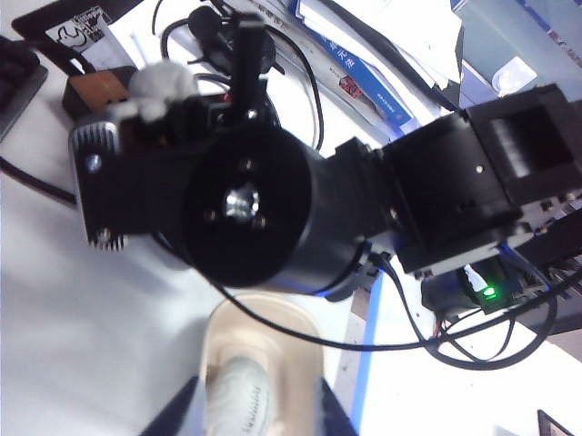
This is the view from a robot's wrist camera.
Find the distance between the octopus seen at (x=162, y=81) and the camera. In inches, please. 12.4
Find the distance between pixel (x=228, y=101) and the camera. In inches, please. 9.4
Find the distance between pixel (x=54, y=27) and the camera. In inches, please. 16.2
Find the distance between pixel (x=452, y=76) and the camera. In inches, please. 24.0
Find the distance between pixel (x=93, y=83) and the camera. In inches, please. 14.7
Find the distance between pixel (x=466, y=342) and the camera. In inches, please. 21.1
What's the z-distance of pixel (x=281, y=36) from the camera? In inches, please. 23.1
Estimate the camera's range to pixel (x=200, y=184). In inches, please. 6.4
